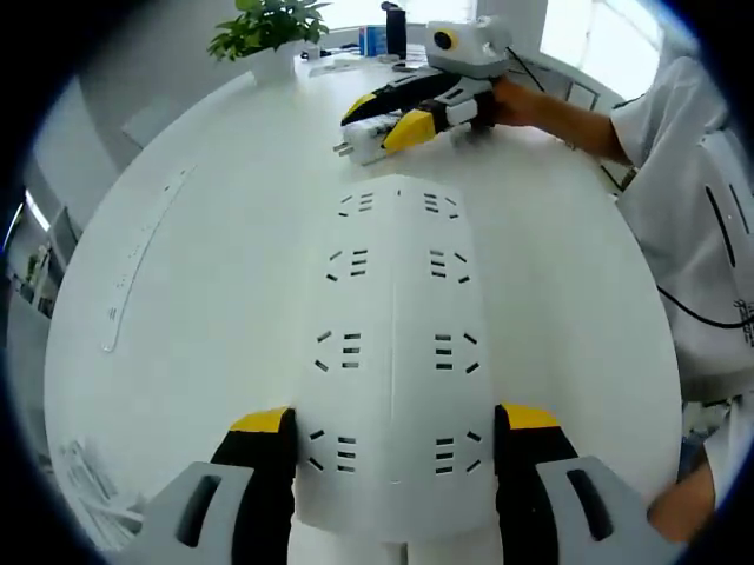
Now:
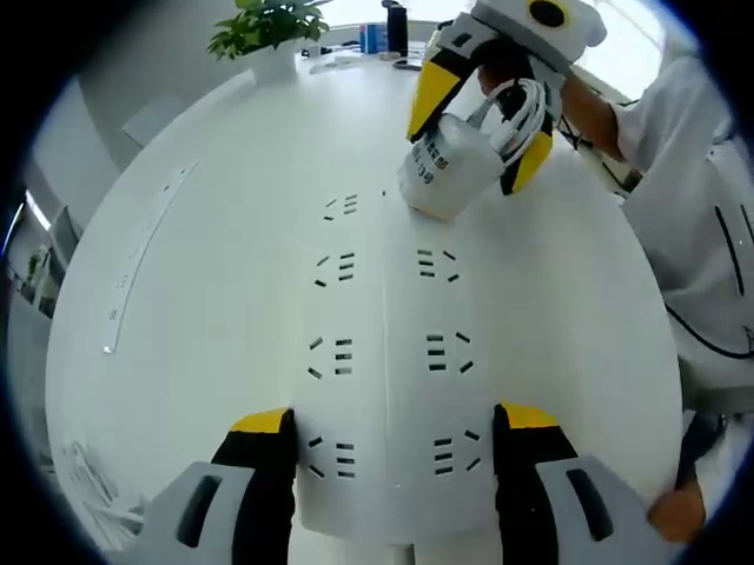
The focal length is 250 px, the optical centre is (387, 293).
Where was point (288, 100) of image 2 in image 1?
[288, 102]
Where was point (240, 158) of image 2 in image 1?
[242, 159]
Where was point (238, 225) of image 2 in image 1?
[239, 225]
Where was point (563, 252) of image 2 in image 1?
[563, 251]
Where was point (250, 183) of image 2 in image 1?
[251, 183]
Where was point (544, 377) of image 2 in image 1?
[546, 375]
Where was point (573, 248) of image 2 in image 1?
[572, 248]
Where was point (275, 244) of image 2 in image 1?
[276, 243]
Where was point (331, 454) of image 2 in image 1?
[332, 448]
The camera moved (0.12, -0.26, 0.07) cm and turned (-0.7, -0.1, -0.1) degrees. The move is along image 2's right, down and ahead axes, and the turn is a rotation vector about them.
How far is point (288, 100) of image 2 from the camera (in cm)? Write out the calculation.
Same point in image 1: (288, 102)
Lens distortion: too large to triangulate
Depth: about 33.6 cm
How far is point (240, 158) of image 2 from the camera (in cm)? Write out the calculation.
Same point in image 1: (242, 159)
Lens distortion: too large to triangulate
Depth: about 24.2 cm
